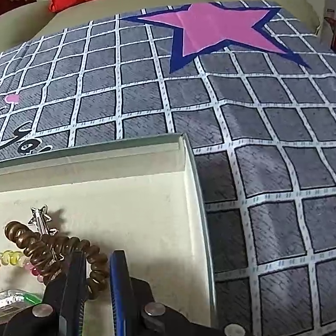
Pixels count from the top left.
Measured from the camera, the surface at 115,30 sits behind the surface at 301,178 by 0.140 m.
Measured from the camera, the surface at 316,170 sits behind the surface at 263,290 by 0.042 m.
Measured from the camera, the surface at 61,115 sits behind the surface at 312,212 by 0.066 m.
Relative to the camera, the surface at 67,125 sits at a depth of 0.208 m.
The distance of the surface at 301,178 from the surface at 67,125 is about 0.187 m.
